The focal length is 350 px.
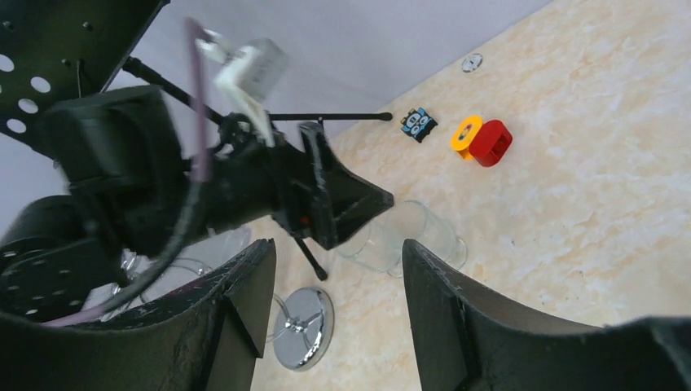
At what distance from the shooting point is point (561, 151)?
17.99 inches

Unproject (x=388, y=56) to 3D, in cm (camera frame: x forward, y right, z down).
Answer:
(68.9, 8.4, -27.7)

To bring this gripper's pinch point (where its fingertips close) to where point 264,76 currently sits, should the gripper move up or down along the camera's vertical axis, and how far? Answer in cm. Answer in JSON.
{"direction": "up", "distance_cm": 10.9}

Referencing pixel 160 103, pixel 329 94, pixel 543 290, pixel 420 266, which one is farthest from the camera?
pixel 329 94

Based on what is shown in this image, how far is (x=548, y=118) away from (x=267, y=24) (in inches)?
19.84

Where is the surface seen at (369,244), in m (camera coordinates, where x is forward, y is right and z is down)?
(0.477, 0.032, 0.063)

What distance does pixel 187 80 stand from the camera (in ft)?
2.504

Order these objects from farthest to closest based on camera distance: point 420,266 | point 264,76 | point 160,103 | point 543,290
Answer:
point 543,290 > point 264,76 > point 160,103 > point 420,266

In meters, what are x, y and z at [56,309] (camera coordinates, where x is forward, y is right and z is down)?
(0.221, -0.184, 0.071)

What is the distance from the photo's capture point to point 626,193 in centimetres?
38.5

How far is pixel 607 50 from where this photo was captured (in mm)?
474

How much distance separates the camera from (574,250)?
0.395 metres

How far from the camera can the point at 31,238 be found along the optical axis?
20.9 cm

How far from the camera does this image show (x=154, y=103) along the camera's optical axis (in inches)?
8.77

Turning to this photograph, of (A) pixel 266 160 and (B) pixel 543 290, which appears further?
(B) pixel 543 290

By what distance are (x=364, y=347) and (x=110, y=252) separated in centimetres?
40.7

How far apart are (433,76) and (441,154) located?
0.202 m

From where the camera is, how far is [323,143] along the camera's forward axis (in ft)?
0.818

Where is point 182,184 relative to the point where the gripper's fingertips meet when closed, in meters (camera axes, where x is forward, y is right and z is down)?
(0.099, -0.111, -0.030)

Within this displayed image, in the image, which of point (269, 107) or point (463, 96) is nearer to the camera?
point (463, 96)

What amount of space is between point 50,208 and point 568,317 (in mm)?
475

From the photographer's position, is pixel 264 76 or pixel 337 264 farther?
pixel 337 264

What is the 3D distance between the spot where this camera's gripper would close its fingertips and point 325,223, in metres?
0.121

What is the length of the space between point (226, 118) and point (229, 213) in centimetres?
39.8

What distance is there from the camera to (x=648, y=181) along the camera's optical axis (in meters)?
0.375

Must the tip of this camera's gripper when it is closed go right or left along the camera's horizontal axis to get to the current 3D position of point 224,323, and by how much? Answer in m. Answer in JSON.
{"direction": "left", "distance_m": 0.025}

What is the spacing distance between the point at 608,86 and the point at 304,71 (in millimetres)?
523
